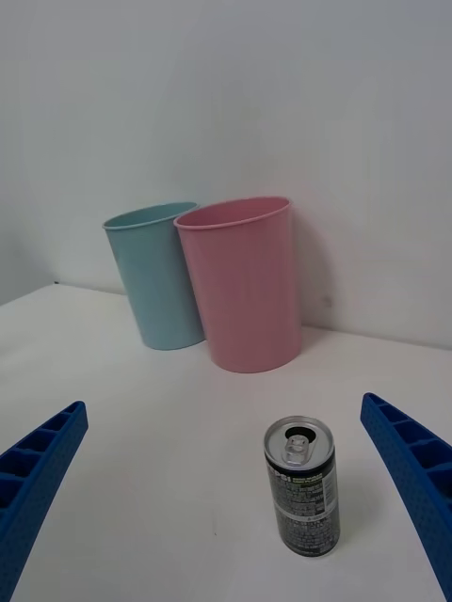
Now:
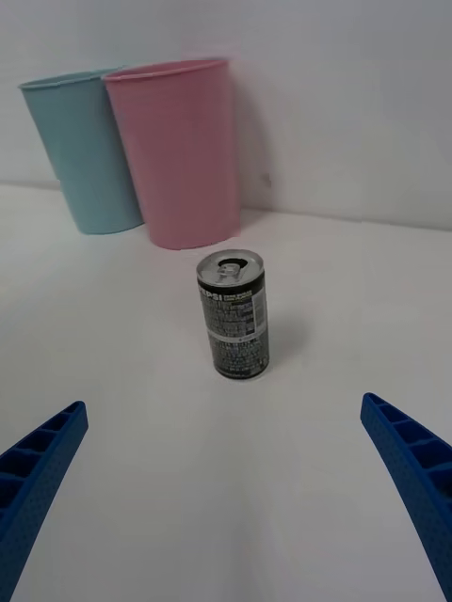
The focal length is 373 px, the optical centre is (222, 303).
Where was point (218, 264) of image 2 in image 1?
[286, 435]
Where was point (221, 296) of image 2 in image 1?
[290, 478]
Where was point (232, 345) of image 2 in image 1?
[300, 523]
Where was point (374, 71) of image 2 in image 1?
[435, 211]
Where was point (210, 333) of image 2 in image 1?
[276, 506]
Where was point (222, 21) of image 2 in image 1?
[284, 166]
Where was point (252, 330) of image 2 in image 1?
[322, 510]
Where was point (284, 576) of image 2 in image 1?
out of view
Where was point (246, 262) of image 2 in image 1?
[314, 435]
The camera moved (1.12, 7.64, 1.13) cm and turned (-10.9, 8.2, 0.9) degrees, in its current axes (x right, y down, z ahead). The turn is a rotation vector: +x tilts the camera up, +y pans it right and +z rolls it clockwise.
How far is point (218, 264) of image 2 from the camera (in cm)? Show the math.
In image 1: (286, 435)
Lens distortion: small
Without the rotation = (286, 435) rotated by (10.9, -8.2, -0.9) degrees = (232, 357)
Disparity in y = 357 - 264 = 93 px
Pixels from centre = 357 - 303 = 54 px
Depth = (focal length × move down - pixels from centre × move ahead) / disparity = (373 × 7.64 - 54 × 1.13) / 93 = (2849.72 - 61.02) / 93 = 2788.7 / 93 = 30.0 cm
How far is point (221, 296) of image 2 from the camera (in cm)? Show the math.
In image 1: (290, 478)
Lens distortion: small
Without the rotation = (290, 478) rotated by (10.9, -8.2, -0.9) degrees = (235, 395)
Disparity in y = 395 - 296 = 99 px
Pixels from centre = 395 - 303 = 92 px
Depth = (focal length × move down - pixels from centre × move ahead) / disparity = (373 × 7.64 - 92 × 1.13) / 99 = (2849.72 - 103.96) / 99 = 2745.76 / 99 = 27.7 cm
